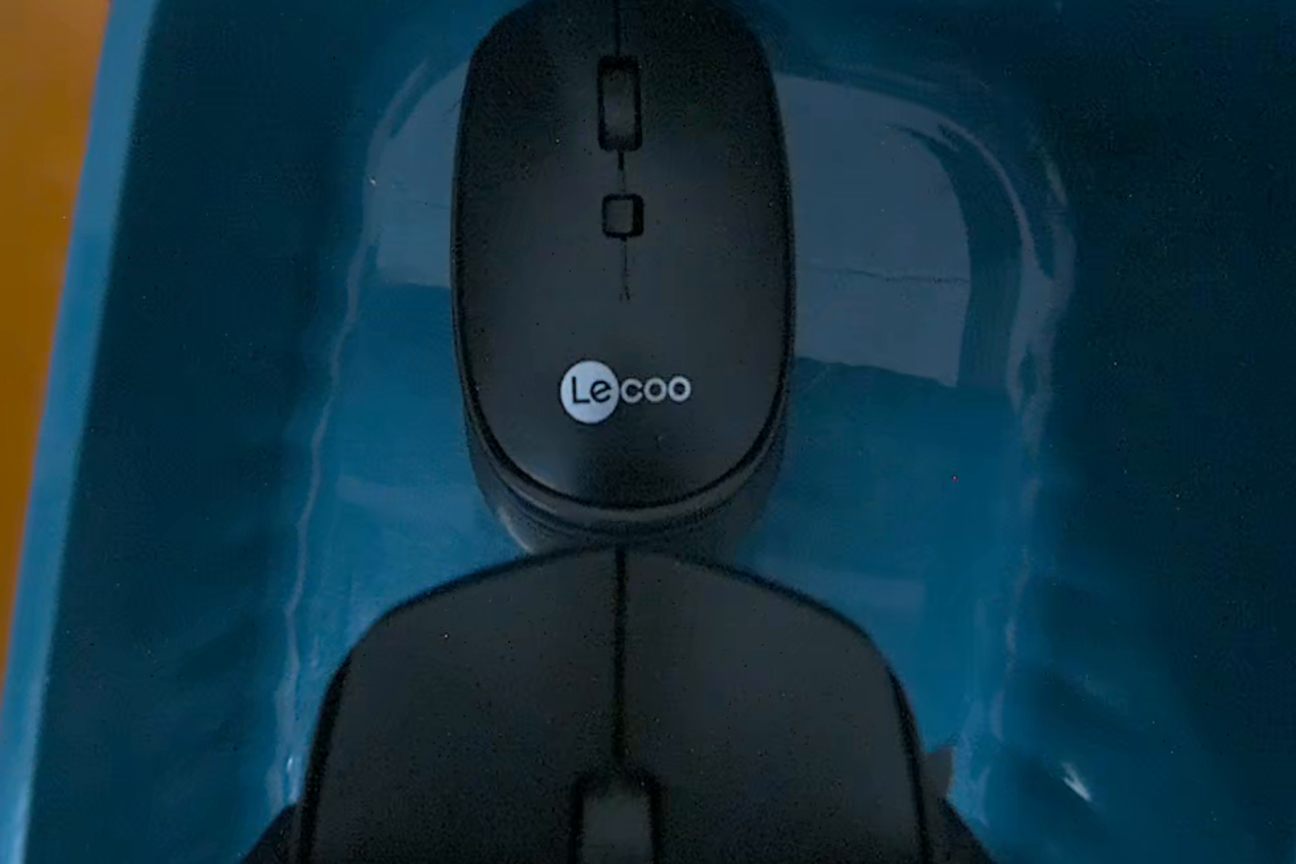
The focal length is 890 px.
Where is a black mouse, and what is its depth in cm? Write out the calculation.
Location: (622, 193)
Edges: (453, 261), (793, 261)
Span in the image = 793 - 453 = 340 px
Physical span: about 5.4 cm
Distance = focal length * physical span / span in the image = 890 * 5.4 / 340 = 14.1 cm
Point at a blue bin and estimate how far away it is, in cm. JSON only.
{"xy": [1116, 216], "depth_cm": 15.6}
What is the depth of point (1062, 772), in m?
0.156
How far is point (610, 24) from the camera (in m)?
0.142
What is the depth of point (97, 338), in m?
0.110
